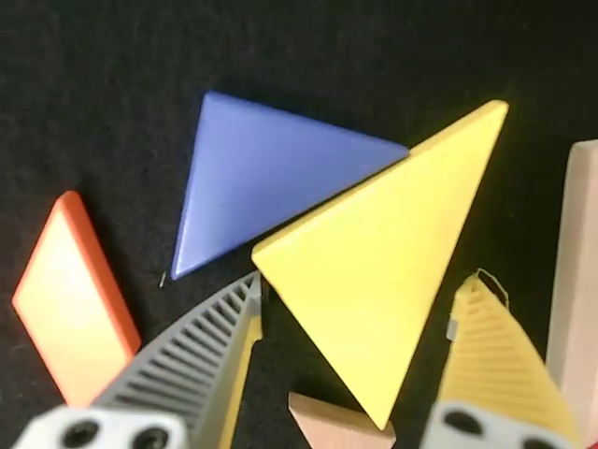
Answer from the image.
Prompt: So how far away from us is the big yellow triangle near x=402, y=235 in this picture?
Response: ~11.0 centimetres

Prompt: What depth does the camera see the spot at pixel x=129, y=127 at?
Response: ~10.9 centimetres

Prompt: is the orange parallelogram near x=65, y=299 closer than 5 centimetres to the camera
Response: no

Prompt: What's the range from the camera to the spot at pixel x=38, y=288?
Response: ~11.4 centimetres

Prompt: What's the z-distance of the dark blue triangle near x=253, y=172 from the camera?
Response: ~10.2 centimetres

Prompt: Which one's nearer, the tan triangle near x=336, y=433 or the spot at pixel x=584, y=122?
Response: the spot at pixel x=584, y=122

